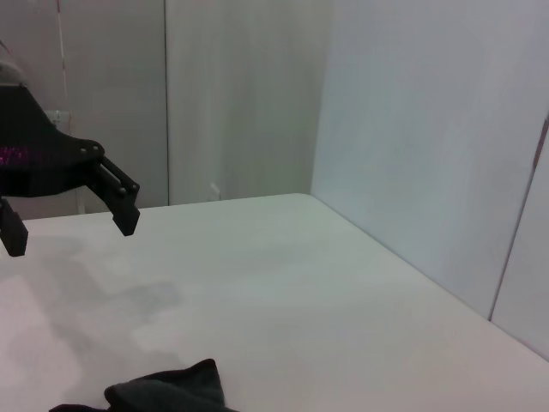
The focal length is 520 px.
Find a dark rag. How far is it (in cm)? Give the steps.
Position in the image: (191, 390)
Edges: (113, 385), (220, 385)
Span in the image = 220 - 113 = 107 px
Real span ≈ 8.1 cm
Distance = focal length × real span / span in the image = 520 × 8.1 / 107 = 39.4 cm
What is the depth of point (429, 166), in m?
0.611
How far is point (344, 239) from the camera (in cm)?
70.3
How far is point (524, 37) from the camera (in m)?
0.488
